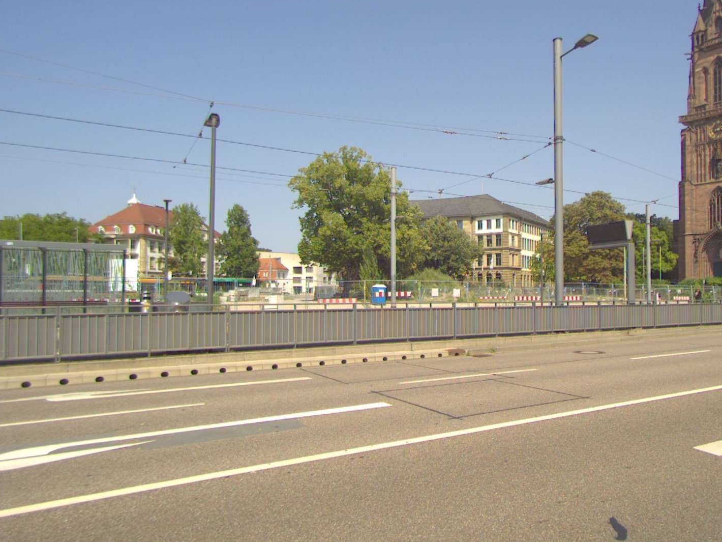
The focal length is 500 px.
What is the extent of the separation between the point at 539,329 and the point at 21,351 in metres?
12.6

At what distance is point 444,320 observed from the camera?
12.8m

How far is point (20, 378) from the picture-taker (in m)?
8.53

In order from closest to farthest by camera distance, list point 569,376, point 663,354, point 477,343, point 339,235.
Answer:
point 569,376
point 663,354
point 477,343
point 339,235

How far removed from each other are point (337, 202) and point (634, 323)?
2190 inches

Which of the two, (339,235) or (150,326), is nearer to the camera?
(150,326)

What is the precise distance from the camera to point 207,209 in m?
10.4

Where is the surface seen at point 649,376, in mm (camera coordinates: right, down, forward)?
(4675, 1638, 7709)

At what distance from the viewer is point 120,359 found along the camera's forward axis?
376 inches

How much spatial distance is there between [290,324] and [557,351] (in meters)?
6.27

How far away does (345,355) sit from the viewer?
10997 mm

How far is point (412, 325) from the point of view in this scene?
1242 cm

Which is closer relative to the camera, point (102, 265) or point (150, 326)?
point (150, 326)

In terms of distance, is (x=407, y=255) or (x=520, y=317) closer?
(x=520, y=317)

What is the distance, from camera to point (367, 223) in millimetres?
68006

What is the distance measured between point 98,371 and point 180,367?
1266 mm

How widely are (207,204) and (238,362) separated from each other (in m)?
3.13

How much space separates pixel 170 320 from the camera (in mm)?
10055

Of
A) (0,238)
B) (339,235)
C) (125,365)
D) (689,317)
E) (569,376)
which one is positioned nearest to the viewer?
(569,376)

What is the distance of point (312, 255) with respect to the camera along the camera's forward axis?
68.7 meters

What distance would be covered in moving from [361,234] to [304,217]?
331 inches

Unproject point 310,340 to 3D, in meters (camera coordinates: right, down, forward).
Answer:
(-1.12, 1.50, 11.41)

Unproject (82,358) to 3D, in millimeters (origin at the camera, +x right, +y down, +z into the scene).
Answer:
(-4960, 1502, 9452)
